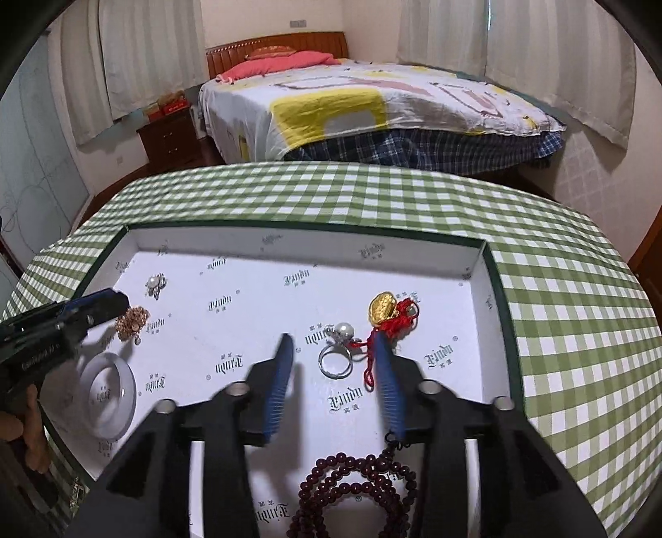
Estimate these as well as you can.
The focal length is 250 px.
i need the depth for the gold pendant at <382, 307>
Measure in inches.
Seen from the camera, the gold pendant at <382, 307> lies at a depth of 5.8 in.
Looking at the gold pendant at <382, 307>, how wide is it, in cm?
The gold pendant at <382, 307> is approximately 1.9 cm in width.
